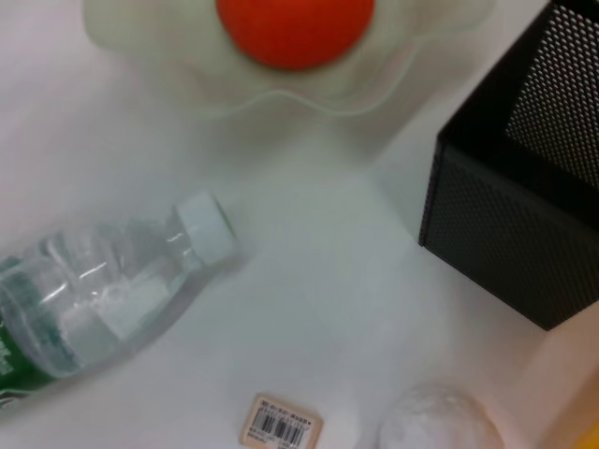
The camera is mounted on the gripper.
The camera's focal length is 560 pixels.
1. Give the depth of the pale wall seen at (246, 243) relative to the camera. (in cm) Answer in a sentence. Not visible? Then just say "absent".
absent
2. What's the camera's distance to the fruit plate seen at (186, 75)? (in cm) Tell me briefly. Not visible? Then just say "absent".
Maybe 33.2 cm.
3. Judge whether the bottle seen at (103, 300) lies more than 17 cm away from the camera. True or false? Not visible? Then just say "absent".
True
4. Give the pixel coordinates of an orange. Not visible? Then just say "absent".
(294, 29)
